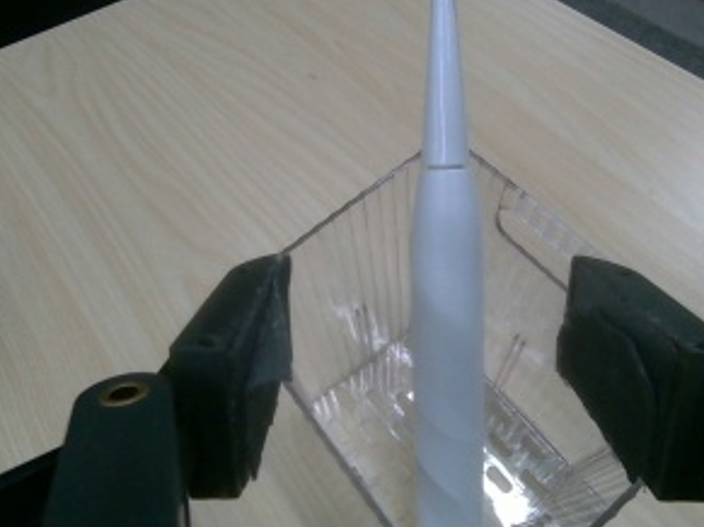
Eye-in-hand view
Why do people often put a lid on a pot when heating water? A lid traps heat and steam, so the water boils sooner.
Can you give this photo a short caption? Pale tapered object and clear bin
Could you estimate how far the spot at [95, 197] is from the camera? Depth: 326 millimeters.
How far into the scene is the white electric toothbrush located at [446, 329], counting from the camera? Estimated at 163 millimeters.
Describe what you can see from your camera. A smooth, whitish object with a narrow, tapered top and a seam partway along it stands out in the middle of the view. Behind it is a clear plastic bin on a light wood-grain surface. My dark gripper jaws show on the left and right.
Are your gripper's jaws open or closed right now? Open
